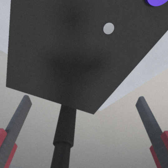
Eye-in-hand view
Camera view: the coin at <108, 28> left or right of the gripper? right
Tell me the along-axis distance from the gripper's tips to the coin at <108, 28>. 0.168 m
